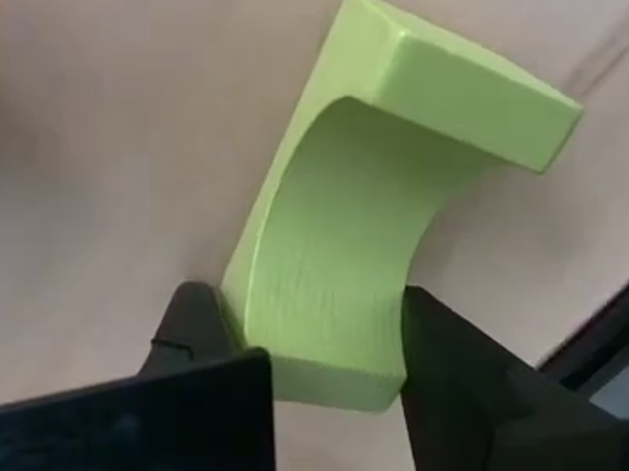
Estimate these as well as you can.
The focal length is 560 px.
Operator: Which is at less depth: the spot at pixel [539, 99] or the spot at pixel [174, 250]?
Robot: the spot at pixel [539, 99]
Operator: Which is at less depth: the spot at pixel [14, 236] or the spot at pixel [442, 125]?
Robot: the spot at pixel [442, 125]
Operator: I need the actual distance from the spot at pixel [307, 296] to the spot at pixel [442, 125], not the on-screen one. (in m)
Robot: about 0.036 m
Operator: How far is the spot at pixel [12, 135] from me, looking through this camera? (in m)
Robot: about 0.093 m
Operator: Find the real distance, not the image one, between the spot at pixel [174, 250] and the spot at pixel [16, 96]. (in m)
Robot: about 0.038 m
